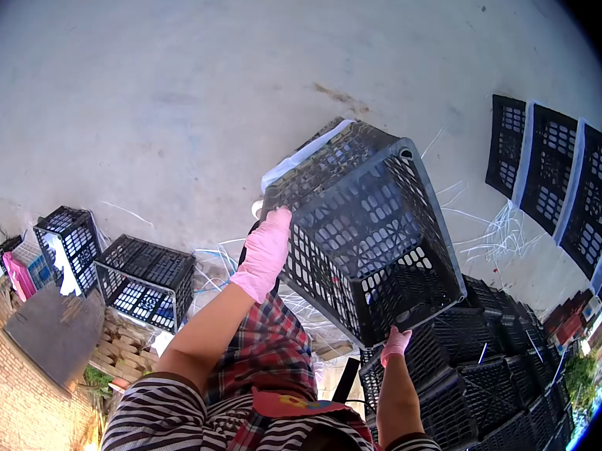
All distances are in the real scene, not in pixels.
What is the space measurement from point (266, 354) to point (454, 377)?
710 millimetres

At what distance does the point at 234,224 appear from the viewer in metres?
1.076

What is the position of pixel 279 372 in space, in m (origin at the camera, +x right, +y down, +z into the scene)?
(-0.035, 0.276, 0.386)

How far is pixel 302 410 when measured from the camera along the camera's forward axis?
222mm

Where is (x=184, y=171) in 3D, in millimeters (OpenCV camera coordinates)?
(-519, -251, 968)

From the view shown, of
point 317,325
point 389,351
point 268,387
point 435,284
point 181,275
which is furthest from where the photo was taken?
point 317,325

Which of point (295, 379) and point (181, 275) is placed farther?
point (181, 275)

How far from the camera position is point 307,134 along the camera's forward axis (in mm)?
883

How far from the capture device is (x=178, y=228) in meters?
1.109

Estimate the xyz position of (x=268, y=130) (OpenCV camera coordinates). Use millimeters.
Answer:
(-121, -373, 881)

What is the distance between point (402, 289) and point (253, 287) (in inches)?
20.76

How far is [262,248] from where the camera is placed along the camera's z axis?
37.1 centimetres

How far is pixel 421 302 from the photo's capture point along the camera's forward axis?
610 millimetres

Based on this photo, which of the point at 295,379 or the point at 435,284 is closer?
the point at 295,379

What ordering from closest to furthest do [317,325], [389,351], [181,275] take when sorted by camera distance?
1. [389,351]
2. [181,275]
3. [317,325]

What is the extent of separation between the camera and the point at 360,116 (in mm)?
828

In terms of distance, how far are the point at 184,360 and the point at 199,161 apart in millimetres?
879

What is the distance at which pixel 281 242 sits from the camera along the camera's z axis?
1.252 feet

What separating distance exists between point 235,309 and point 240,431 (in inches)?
8.04

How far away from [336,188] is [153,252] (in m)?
0.997

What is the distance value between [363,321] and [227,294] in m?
0.516

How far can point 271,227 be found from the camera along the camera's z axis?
0.381 meters

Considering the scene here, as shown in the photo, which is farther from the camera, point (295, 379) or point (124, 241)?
point (124, 241)
